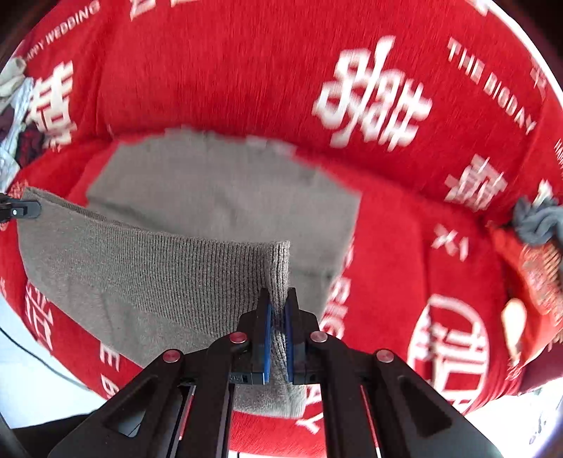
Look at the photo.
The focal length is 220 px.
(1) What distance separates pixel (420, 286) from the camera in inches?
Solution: 12.4 inches.
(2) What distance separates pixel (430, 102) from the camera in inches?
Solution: 9.2 inches.
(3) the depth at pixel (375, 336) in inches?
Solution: 10.0 inches.
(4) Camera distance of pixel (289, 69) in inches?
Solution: 9.8 inches.
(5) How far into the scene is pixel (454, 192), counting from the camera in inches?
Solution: 14.2 inches.
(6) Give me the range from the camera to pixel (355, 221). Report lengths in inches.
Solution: 13.3 inches.
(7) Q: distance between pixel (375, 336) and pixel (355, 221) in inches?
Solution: 7.2 inches.
